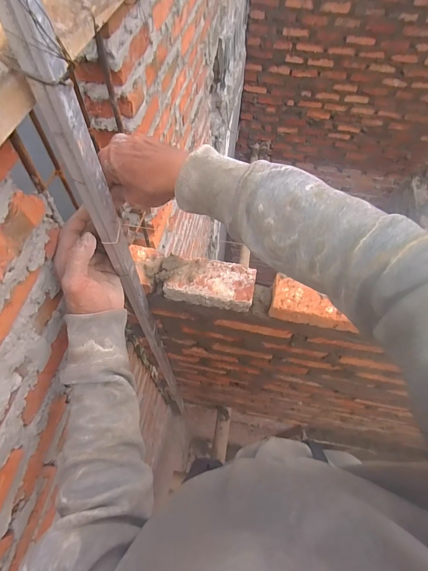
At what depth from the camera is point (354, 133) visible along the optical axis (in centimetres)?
248.6

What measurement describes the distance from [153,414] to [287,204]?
115.9 cm

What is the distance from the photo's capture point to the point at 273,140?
105.14 inches

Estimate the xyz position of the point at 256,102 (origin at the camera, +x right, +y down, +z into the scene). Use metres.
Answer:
(0.330, -1.439, 2.449)

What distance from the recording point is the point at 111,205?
353 mm

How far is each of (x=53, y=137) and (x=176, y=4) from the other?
0.635 meters

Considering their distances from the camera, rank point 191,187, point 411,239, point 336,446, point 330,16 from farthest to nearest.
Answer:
point 330,16 → point 336,446 → point 191,187 → point 411,239

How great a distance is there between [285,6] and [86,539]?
2629 millimetres

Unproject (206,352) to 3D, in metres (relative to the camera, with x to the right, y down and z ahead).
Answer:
(-0.021, 0.176, 0.817)

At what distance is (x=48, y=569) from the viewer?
0.916ft

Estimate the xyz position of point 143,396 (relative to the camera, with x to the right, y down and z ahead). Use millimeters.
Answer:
(-218, 342, 963)

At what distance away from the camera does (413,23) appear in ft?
6.029

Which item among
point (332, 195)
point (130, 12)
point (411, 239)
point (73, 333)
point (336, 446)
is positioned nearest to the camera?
point (411, 239)

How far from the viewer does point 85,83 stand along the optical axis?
1.555 feet

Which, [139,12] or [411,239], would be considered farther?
[139,12]

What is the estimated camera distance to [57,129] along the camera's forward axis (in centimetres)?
25.1

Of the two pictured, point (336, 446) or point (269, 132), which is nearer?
point (336, 446)

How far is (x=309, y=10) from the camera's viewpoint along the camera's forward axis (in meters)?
1.906

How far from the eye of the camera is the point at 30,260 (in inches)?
13.60

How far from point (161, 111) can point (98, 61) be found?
0.879 feet

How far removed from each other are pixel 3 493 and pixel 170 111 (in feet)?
2.643

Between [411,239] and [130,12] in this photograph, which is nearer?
[411,239]

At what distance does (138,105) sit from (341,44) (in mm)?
2060
